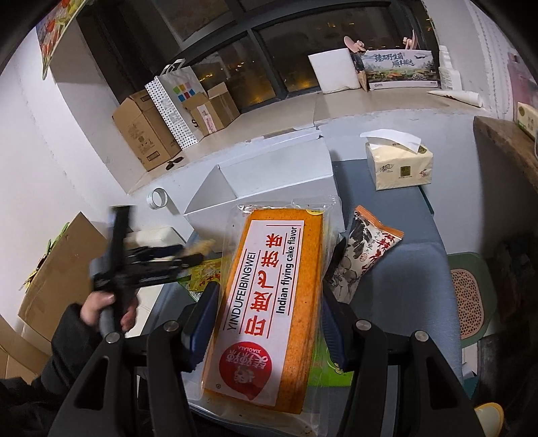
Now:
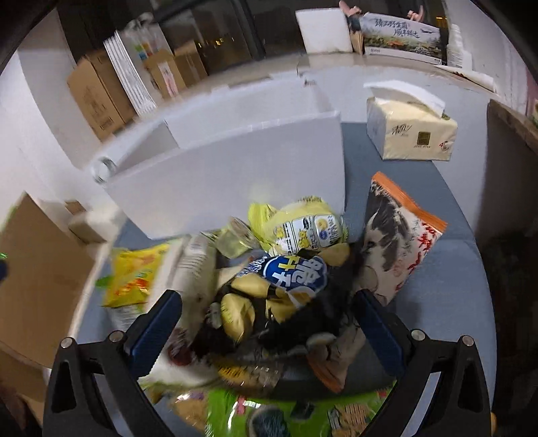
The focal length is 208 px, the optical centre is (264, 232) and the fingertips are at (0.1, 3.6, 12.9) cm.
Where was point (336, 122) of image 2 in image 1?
[332, 179]
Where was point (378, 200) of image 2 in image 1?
[356, 222]
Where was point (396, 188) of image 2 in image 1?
[369, 214]
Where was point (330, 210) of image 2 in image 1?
[331, 230]
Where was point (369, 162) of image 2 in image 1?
[365, 193]
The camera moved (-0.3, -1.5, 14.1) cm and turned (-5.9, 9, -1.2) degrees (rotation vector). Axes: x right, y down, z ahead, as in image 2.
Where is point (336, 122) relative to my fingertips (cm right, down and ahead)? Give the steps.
Same point in image 1: (332, 179)
Lens distortion: too large to triangulate
Depth by eye ~ 13.6 cm
Right of the camera ~ 5.5 cm
Down from the camera ~ -8.5 cm
Offset = (right, down, depth) - fingertips = (5.5, -8.5, 13.6) - (0.1, 3.6, 12.9) = (5.4, -12.1, 0.7) cm
If I closed now, would that point be between the fingertips? no
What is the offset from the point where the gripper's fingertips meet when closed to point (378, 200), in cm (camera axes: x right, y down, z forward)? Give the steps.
Same point in image 1: (356, 222)
Lens distortion: large, but it has little effect on this depth
Corrected for the turn = (356, 222) rotated by (5.9, -9, 1.2) degrees = (320, 203)
Parallax in x = 320 - 378 = -58 px
Pixels from centre = 320 - 264 = 56 px
Depth = (focal length * move right - pixels from centre * move ahead) / parallax = (208 * (-0.3) - 56 * 14.1) / (-58) = (-62.4 - 789.6) / (-58) = -852 / (-58) = 14.7 cm
Right of the camera ~ 9.1 cm
Down from the camera ~ -2.6 cm
Offset = (right, down, depth) - fingertips = (9.1, -2.6, 14.7) - (0.1, 3.6, 12.9) = (9.0, -6.2, 1.8) cm
If I closed now, would that point be between the fingertips? no
